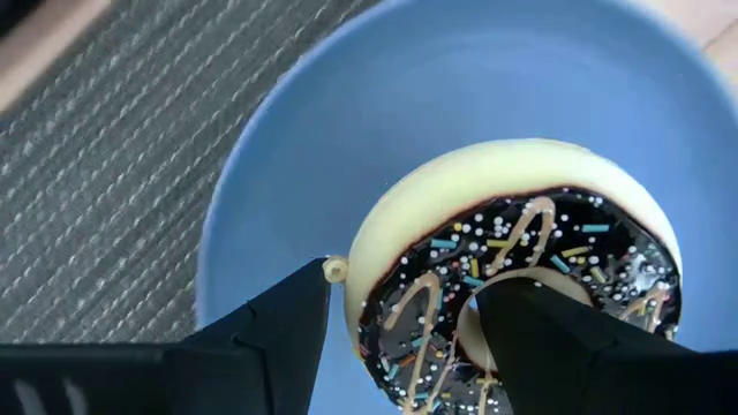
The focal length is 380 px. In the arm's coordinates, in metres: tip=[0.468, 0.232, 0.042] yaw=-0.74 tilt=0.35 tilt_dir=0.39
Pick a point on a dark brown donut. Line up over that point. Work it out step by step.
Dark brown donut: pixel (518, 265)
Spot straight below the gripper: (406, 276)
Gap right in the image ≈ 0.020 m
Gap up in the image ≈ 0.008 m
Image right, in the arm's axes = (cos(yaw), sin(yaw)) = (cos(-0.74), sin(-0.74)) = (0.738, -0.674)
Image up, in the arm's axes = (-sin(yaw), cos(yaw)) = (0.674, 0.738)
Move = gap right × image right + gap up × image up = 0.020 × (0.738, -0.674) + 0.008 × (0.674, 0.738) = (0.020, -0.008) m
Target = tip + move = (0.468, 0.232) + (0.020, -0.008) = (0.488, 0.224) m
Distance to move = √(0.020² + (-0.008)²) = 0.022 m
Already lined up (within 0.02 m)? 0.022 ≥ 0.02, so no
